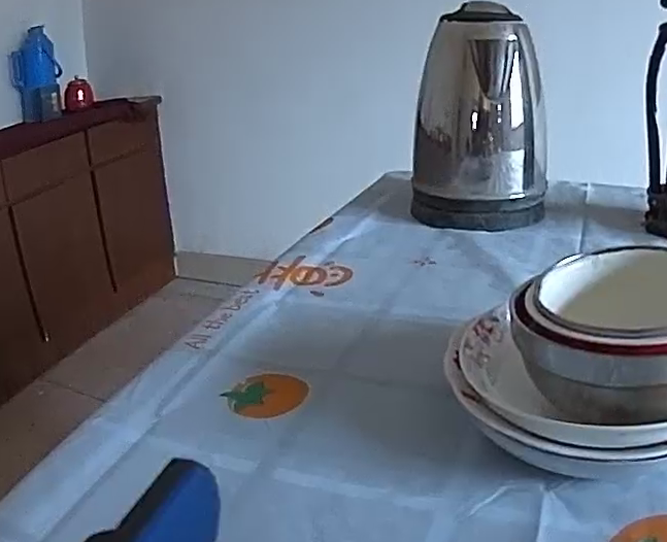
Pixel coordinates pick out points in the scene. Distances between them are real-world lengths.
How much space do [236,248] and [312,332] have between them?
84.30 inches

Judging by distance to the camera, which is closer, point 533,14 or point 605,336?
point 605,336

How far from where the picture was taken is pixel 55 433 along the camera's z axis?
5.724ft

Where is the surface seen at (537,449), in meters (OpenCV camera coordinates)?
(0.098, 0.089, 0.289)

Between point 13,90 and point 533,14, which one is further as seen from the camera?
point 13,90

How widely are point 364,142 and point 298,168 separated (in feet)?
0.949

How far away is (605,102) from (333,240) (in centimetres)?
142.4

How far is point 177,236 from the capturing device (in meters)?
2.709

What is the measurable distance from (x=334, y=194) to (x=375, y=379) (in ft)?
6.228

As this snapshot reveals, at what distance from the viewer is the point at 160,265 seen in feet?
8.627

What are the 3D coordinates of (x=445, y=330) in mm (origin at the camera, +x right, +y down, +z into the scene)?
(85, 45, 475)

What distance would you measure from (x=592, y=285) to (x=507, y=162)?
1.146 feet

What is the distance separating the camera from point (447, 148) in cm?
67.7

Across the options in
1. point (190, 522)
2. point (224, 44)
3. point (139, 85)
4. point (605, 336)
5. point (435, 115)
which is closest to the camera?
point (190, 522)

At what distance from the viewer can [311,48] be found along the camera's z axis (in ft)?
6.914

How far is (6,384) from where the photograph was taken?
190.3 cm

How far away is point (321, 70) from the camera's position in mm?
2123

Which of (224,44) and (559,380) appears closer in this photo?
(559,380)

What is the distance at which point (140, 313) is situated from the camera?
2.454 meters

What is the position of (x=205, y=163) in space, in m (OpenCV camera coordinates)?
(-0.526, -0.428, 2.495)

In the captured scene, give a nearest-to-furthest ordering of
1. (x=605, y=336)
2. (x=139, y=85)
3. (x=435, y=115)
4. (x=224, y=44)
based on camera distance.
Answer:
1. (x=605, y=336)
2. (x=435, y=115)
3. (x=224, y=44)
4. (x=139, y=85)

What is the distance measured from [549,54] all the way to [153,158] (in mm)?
1597

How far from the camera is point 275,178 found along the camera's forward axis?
2.373 m
